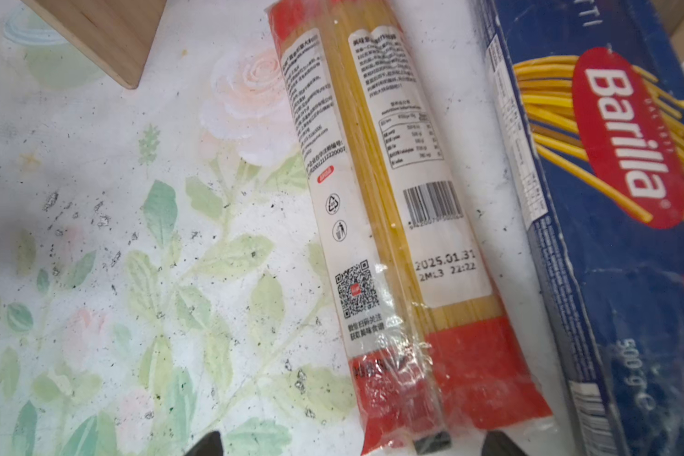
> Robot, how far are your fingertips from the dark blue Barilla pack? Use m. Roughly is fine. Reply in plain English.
The dark blue Barilla pack is 0.12 m away.
